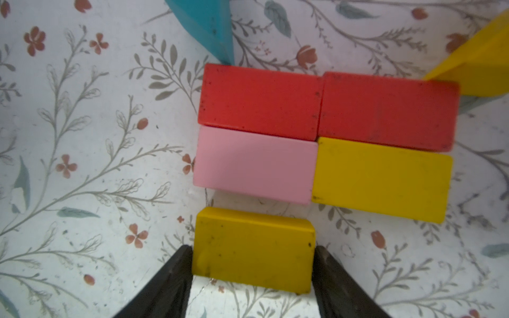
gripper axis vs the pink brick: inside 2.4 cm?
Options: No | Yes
No
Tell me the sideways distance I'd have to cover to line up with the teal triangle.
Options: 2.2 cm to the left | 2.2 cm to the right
2.2 cm to the left
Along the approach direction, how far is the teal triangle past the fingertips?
3.1 cm
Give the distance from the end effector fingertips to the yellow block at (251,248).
1.1 cm
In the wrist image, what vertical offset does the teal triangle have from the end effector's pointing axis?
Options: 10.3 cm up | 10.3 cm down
10.3 cm up
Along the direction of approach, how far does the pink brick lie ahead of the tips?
1.6 cm
